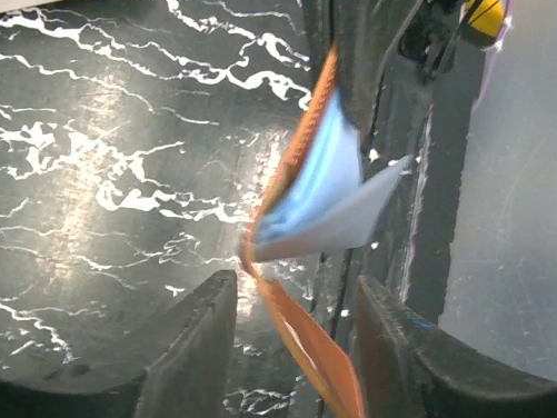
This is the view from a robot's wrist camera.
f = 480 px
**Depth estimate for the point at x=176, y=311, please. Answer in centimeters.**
Its depth is about 10.8 centimeters.

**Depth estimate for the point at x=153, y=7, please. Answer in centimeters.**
Its depth is about 46.5 centimeters.

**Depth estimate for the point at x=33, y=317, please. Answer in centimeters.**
Its depth is about 39.5 centimeters.

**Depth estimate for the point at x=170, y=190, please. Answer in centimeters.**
Its depth is about 44.4 centimeters.

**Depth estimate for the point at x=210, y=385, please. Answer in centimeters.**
Its depth is about 11.9 centimeters.

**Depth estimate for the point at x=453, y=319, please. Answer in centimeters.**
Its depth is about 51.5 centimeters.

